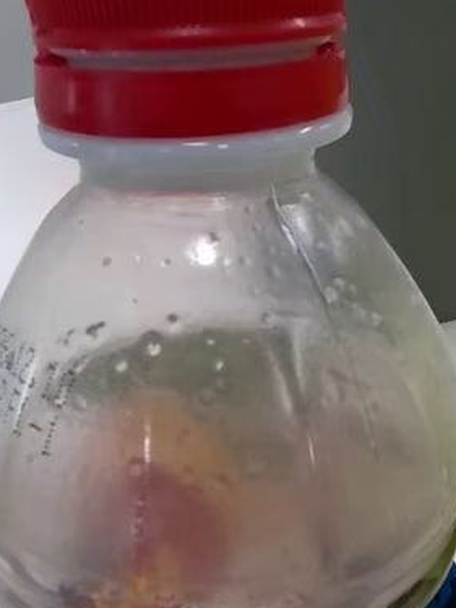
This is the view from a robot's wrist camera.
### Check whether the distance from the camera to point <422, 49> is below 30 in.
yes

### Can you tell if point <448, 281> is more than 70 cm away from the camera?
no

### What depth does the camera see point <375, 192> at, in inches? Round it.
12 in

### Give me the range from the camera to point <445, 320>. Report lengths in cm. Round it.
36 cm

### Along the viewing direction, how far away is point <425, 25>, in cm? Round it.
26 cm

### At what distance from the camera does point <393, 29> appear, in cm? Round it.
26 cm

